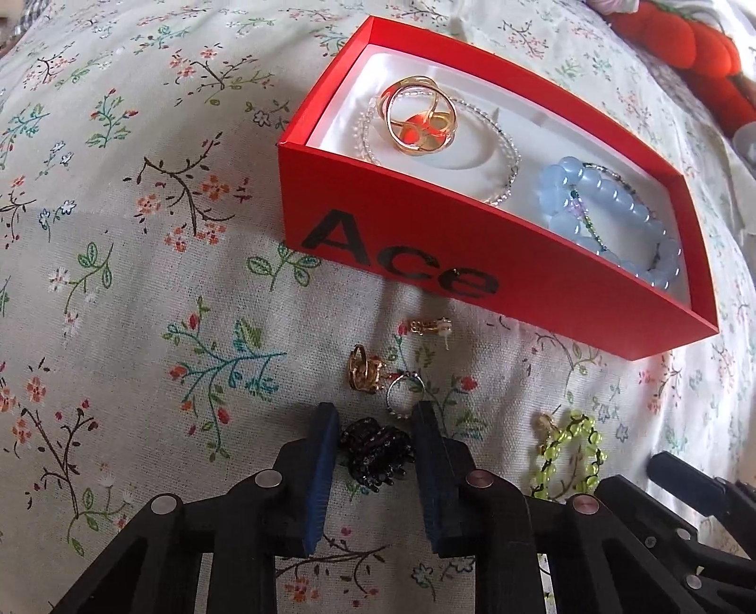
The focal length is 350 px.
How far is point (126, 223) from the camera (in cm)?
11.1
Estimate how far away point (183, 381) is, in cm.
10.7
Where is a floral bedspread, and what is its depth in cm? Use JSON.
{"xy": [169, 344], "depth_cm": 10.9}
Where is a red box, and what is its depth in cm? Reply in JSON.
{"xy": [502, 263], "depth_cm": 10.4}
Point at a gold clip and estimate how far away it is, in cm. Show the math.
Location: (366, 376)
Edge pixels: (347, 366), (380, 371)
Apparent span = √((380 - 347)² + (371 - 366)²) = 33 px
Physical span ≈ 1.2 cm
Distance from the camera = focal length · physical span / apparent span = 350 · 1.2 / 33 = 12.7 cm
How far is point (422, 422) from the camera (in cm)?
10.5
